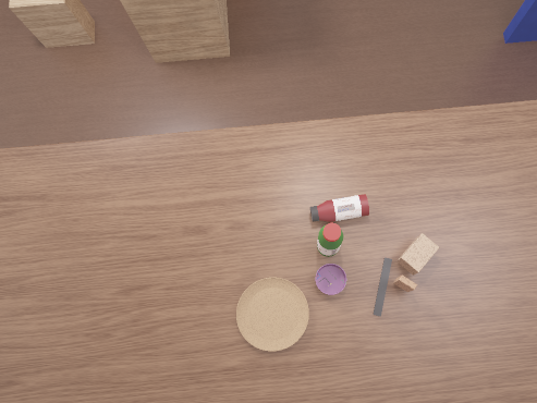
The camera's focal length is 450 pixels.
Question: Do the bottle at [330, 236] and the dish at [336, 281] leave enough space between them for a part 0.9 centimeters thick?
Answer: yes

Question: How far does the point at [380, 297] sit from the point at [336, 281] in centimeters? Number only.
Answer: 9.0

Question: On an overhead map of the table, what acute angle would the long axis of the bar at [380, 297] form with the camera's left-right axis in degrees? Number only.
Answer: 75

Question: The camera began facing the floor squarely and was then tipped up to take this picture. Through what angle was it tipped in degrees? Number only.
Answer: 17

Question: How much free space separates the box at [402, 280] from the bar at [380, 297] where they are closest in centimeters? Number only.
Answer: 1.1

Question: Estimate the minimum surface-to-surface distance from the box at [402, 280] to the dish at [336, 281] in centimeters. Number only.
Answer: 9.1

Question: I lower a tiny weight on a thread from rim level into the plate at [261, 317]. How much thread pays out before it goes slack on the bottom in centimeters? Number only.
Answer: 0.8

